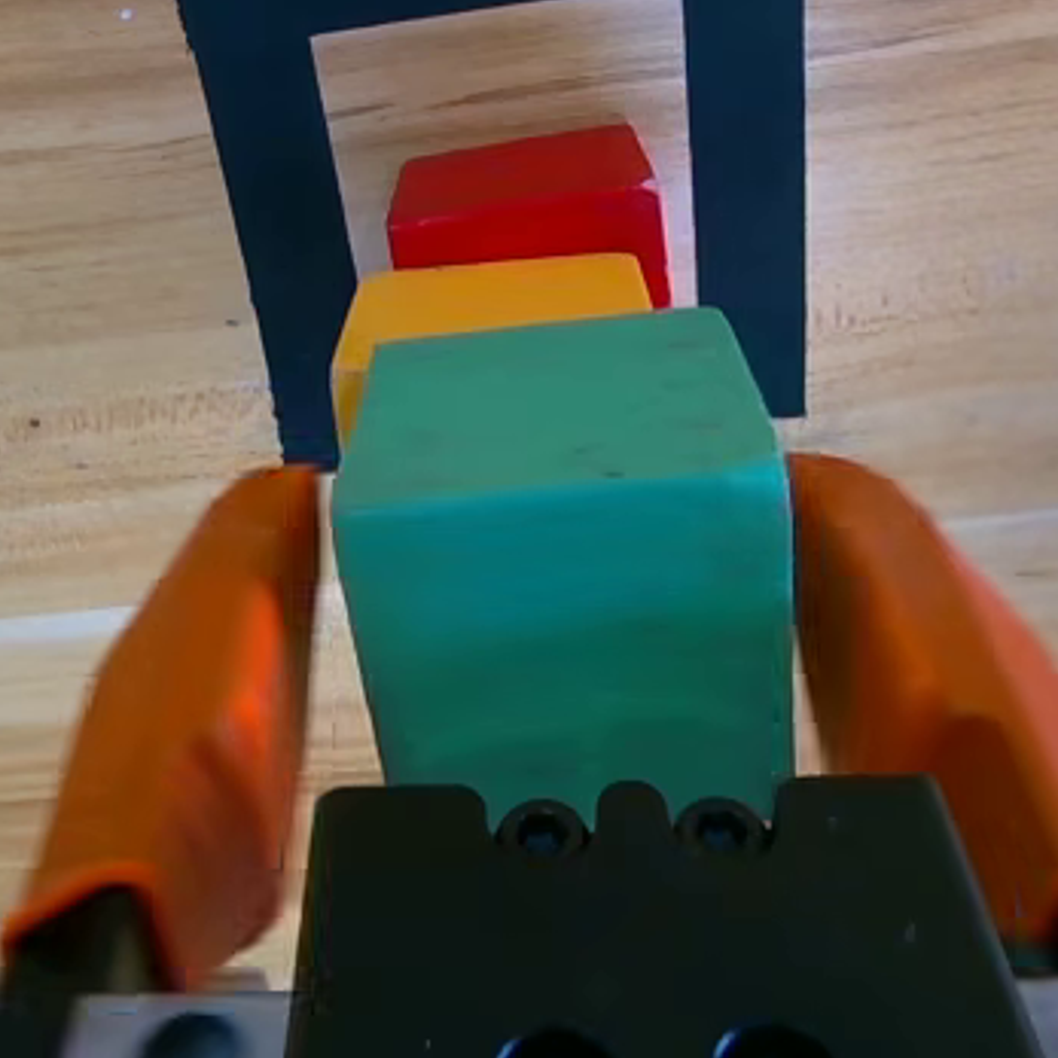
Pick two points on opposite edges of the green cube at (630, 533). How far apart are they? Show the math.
Real size ≈ 4.0 cm
Opposite edges: (337, 550), (791, 524)
Size in the image = √((791 - 337)² + (550 - 524)²) = 455 px
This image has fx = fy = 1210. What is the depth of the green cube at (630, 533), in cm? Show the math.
Depth = focal length · real size / size in the image = 1210 · 4.0 / 455 = 10.6 cm
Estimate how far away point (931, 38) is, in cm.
19.9
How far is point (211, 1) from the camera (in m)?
0.198
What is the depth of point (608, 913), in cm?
7.0
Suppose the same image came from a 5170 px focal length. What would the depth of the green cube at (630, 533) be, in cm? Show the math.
Depth = focal length · real size / size in the image = 5170 · 4.0 / 455 = 45.5 cm
